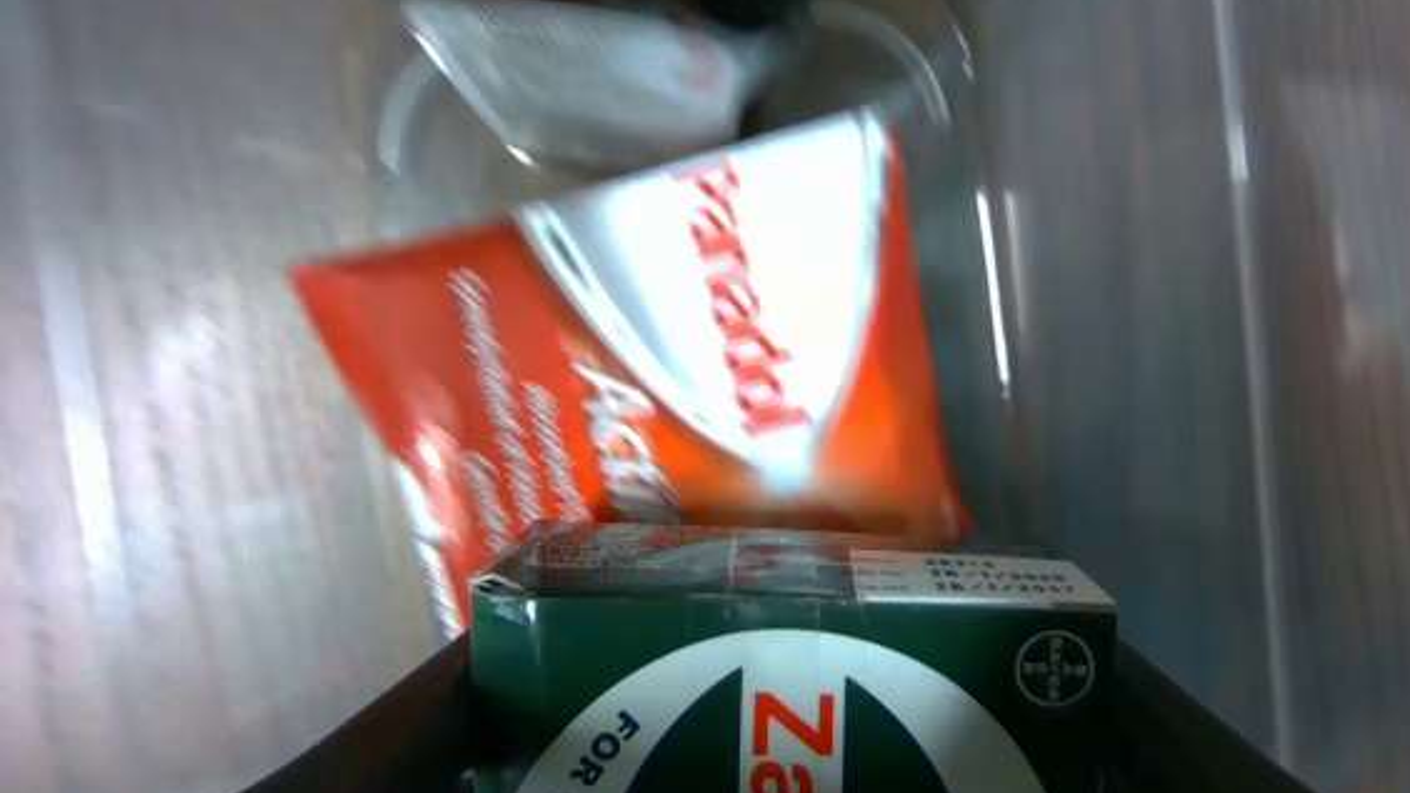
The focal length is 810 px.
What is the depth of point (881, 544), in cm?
9.0
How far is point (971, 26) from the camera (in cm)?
15.5
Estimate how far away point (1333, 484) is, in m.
0.172
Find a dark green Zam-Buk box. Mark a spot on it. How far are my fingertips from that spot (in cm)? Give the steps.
Where the fingertips would meet: pixel (791, 689), depth ≈ 9.5 cm
Dark green Zam-Buk box: pixel (768, 684), depth ≈ 7.4 cm
Forward = object depth − fingertip depth = 7.4 − 9.5 = -2.1 cm
Right of the fingertips ≈ -0.2 cm
Down from the fingertips ≈ -0.8 cm
Straight-line distance = √(forward² + right² + down²) = √((-2.1)² + (-0.2)² + (-0.8)²) = 2.3 cm
